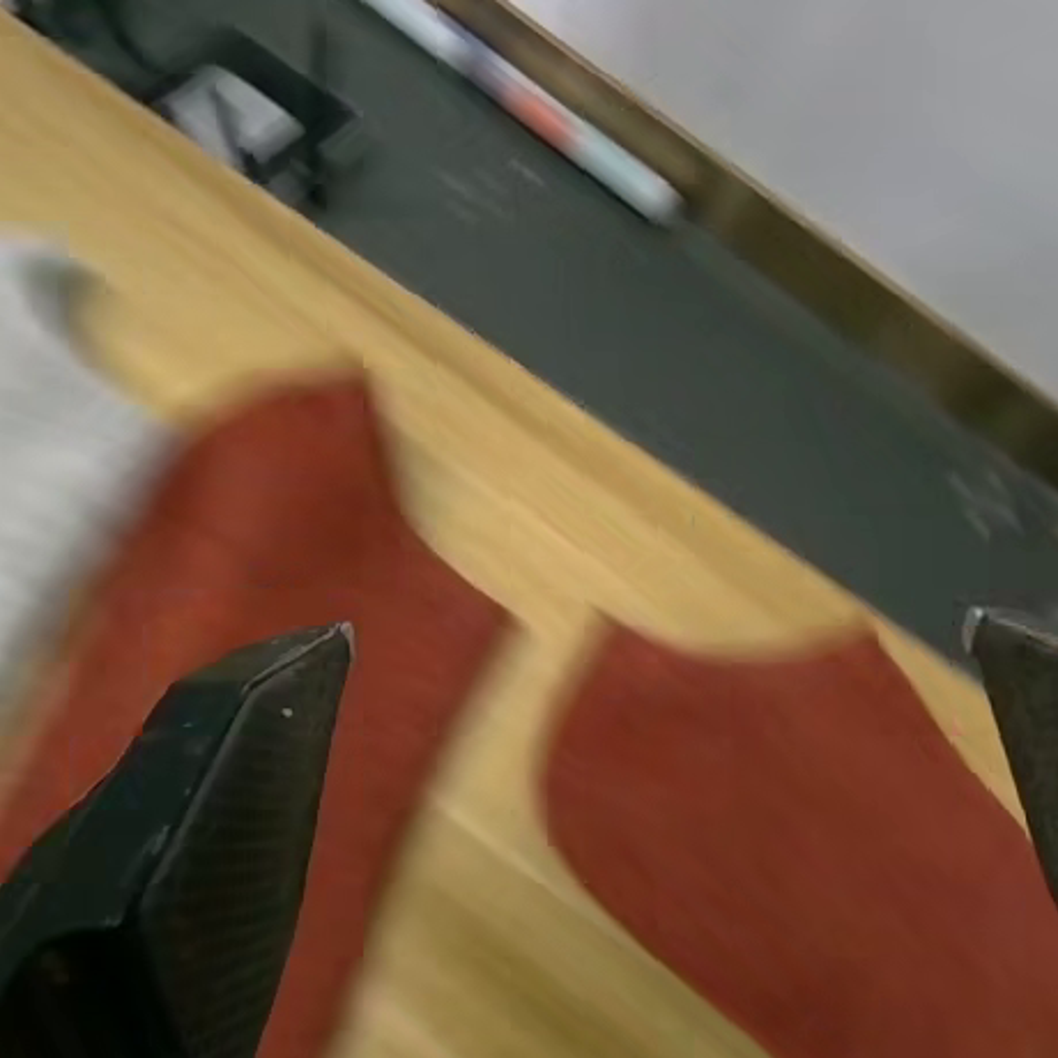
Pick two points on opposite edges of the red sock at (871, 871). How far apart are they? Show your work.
Physical span ≈ 7.2 cm
Opposite edges: (707, 997), (983, 786)
Span in the image = √((983 - 707)² + (997 - 786)²) = 347 px
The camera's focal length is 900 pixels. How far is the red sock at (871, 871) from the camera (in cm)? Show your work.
Distance from the camera = focal length · physical span / span in the image = 900 · 7.2 / 347 = 18.7 cm
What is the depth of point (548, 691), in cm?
19.2
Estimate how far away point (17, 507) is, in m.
0.186
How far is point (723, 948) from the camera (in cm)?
17.8
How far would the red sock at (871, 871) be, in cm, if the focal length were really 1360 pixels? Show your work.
Distance from the camera = focal length · physical span / span in the image = 1360 · 7.2 / 347 = 28.2 cm
